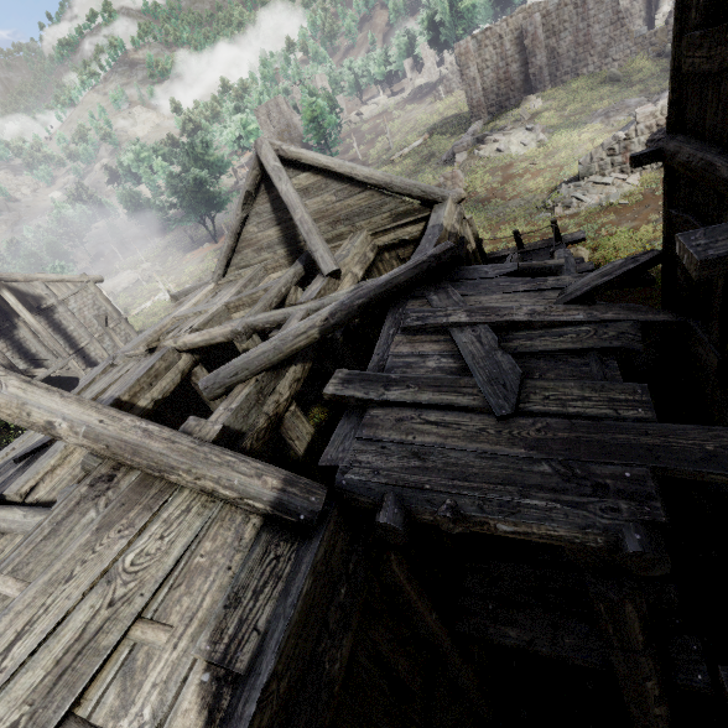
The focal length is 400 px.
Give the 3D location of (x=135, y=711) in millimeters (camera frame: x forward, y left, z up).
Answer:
(2610, 1498, -2268)

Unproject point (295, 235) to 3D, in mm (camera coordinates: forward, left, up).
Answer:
(12299, 2175, 4046)

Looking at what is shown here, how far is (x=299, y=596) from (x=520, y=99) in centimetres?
4071

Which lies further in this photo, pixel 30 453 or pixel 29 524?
pixel 30 453

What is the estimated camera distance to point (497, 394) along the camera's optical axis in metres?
4.20

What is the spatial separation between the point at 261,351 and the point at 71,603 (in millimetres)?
4128

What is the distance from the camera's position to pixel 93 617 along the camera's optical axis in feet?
9.31

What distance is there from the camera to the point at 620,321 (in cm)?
473

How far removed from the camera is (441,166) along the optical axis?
2912cm

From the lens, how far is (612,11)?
28.2 metres

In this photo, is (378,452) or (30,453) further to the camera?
(30,453)

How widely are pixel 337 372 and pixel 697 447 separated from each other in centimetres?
358

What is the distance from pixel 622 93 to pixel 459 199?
24.0m

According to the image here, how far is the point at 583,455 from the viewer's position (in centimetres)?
353

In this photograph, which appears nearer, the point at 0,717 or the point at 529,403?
the point at 0,717

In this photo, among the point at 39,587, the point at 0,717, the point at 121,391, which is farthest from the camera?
the point at 121,391

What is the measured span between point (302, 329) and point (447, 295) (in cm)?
239

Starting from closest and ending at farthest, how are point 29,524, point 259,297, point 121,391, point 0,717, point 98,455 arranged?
point 0,717 → point 98,455 → point 29,524 → point 121,391 → point 259,297

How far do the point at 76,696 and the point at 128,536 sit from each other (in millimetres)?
1072

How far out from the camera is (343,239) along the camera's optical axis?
11891 mm

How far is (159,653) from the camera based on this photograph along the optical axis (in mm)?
2842

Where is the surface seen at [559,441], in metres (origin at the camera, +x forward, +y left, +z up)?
(3.69, -1.78, -0.70)

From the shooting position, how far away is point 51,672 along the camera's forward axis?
2563mm
